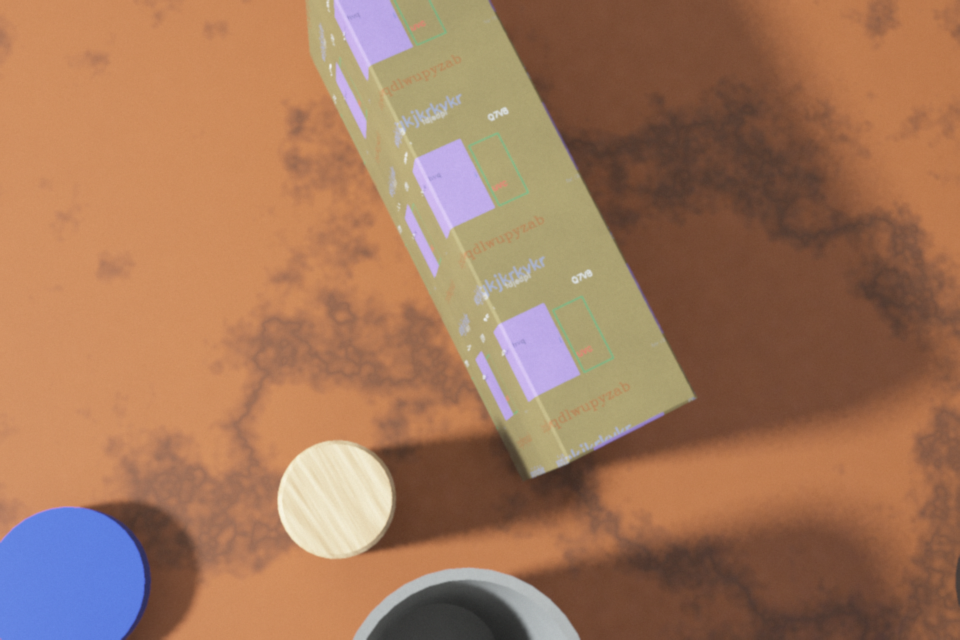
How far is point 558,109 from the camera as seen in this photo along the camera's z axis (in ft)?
1.502

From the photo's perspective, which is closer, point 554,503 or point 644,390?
point 644,390

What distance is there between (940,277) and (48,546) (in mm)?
325

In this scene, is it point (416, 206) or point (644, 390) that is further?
point (416, 206)

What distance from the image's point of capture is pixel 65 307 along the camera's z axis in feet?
1.401

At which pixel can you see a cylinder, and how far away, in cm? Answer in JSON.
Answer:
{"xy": [336, 499], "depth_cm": 36.6}

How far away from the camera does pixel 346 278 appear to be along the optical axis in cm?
43.9

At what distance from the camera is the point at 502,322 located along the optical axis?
34.6cm

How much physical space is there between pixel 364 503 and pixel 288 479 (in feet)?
0.076

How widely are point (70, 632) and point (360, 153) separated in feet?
0.610

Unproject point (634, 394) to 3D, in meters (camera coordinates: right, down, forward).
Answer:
(0.043, 0.021, 0.346)

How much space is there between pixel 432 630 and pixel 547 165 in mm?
162

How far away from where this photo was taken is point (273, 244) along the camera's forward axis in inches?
17.25

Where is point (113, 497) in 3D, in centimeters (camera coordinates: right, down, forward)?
(-12.2, 5.9, 41.7)

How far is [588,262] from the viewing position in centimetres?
35.2

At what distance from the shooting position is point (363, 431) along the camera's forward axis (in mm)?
430

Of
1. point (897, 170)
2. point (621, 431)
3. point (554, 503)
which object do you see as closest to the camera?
point (621, 431)

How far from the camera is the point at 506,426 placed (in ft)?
1.351
